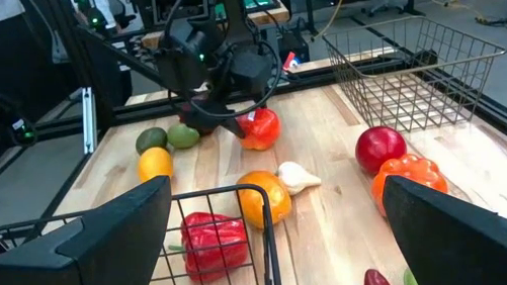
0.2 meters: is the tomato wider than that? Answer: no
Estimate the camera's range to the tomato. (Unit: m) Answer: 0.549 meters
